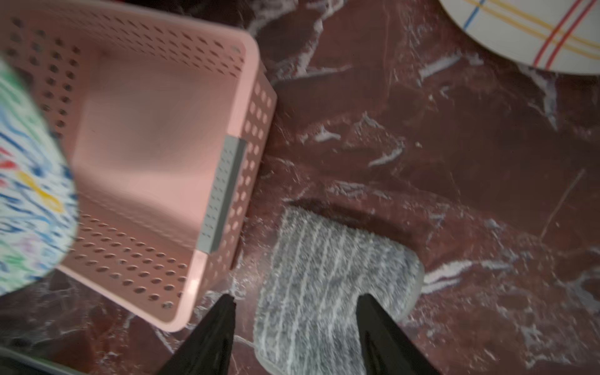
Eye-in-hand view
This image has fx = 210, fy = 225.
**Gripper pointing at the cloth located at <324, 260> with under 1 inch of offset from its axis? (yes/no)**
no

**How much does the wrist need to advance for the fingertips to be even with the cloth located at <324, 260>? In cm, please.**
about 7 centimeters

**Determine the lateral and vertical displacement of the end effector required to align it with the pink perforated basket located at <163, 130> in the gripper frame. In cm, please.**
16 centimeters left, 3 centimeters up

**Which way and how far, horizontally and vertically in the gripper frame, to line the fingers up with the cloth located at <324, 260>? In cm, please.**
2 centimeters right, 5 centimeters down

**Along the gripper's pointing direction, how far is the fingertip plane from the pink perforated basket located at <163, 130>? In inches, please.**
about 8 inches

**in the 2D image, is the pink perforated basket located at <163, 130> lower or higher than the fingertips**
higher

